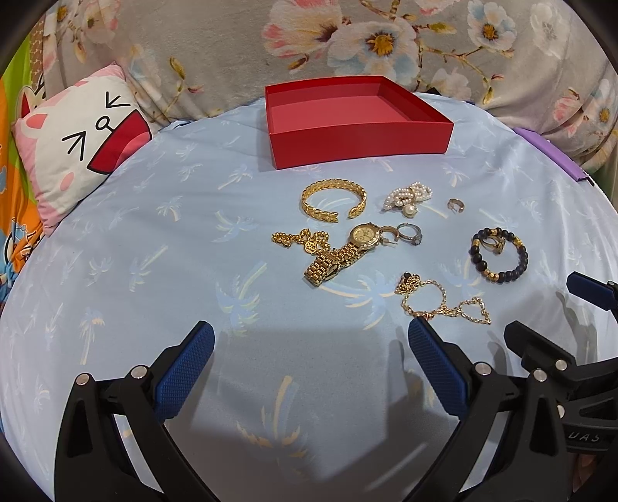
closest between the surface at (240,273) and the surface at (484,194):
the surface at (240,273)
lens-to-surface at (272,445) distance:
88 millimeters
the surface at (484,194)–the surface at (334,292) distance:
216 millimeters
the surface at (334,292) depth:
149 millimeters
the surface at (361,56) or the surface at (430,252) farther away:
the surface at (361,56)
